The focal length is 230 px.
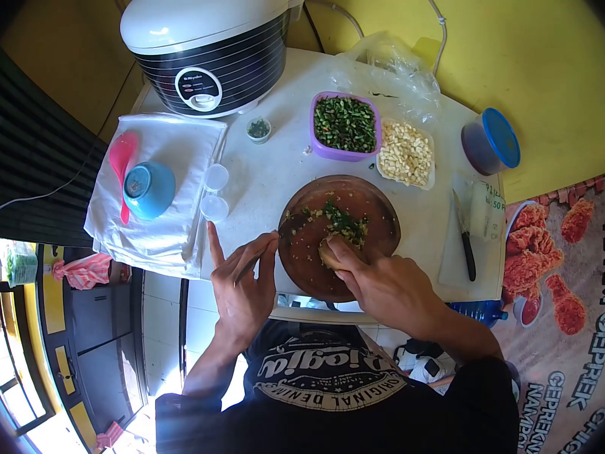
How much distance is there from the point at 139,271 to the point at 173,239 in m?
1.06

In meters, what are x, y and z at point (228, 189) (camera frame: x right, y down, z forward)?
(-0.120, -0.060, 0.362)

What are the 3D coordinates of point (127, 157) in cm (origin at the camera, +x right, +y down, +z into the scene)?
(-32.2, -12.6, 32.3)

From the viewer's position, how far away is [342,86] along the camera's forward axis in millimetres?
367

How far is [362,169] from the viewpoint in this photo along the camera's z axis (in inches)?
15.49

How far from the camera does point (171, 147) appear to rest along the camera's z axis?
354mm

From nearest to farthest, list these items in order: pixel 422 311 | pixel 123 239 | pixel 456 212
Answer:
pixel 422 311
pixel 123 239
pixel 456 212

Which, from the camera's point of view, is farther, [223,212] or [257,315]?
[223,212]

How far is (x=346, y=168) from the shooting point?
0.39 meters

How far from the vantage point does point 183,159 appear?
0.35 m

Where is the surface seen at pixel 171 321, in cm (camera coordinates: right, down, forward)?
(-77.9, 56.4, 113.8)

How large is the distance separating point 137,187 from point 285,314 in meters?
0.32

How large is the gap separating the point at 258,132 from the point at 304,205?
0.461 ft

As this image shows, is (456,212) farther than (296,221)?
Yes

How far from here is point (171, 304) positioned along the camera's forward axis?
1153mm

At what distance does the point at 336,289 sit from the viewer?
1.145 feet

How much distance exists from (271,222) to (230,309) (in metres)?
0.17

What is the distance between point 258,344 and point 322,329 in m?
0.13

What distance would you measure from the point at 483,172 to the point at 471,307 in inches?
44.38

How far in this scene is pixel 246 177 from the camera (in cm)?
36.8

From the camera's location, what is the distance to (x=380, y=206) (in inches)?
14.40

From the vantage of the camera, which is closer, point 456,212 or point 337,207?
point 337,207

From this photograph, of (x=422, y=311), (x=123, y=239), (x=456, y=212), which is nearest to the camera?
(x=422, y=311)
